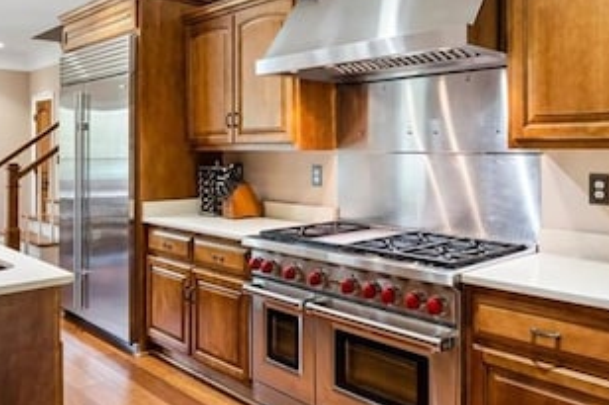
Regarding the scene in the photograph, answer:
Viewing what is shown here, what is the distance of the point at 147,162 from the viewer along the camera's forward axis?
12.5 ft

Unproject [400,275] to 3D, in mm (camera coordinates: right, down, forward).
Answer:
(369, 273, 2323)

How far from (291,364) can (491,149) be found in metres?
1.36

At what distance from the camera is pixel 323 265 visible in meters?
2.65

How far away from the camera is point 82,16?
13.8 ft

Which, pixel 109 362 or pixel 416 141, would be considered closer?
pixel 416 141

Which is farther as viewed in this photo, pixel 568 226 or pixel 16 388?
pixel 568 226

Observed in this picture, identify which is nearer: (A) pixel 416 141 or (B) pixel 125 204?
(A) pixel 416 141

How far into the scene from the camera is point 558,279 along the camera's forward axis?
6.66 ft

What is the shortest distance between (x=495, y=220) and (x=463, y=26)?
96cm

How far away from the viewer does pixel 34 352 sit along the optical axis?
2.06 meters

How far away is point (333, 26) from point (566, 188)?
4.07ft

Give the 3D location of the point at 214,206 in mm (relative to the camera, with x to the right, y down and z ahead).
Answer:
(-606, 13, 4010)

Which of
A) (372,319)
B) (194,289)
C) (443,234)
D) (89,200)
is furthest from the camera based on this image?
(89,200)

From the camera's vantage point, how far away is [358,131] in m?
3.23

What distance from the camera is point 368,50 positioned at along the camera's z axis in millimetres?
2435

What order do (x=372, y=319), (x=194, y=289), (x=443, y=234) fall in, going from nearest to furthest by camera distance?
(x=372, y=319) < (x=443, y=234) < (x=194, y=289)

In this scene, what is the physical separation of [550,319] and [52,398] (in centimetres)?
168

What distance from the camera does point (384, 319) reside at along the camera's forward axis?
2.40m

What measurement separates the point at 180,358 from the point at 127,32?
209cm

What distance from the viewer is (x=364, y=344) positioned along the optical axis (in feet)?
8.24

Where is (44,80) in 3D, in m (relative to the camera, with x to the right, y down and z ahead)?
(-3.52, -1.68, 7.89)

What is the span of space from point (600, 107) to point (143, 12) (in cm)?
280
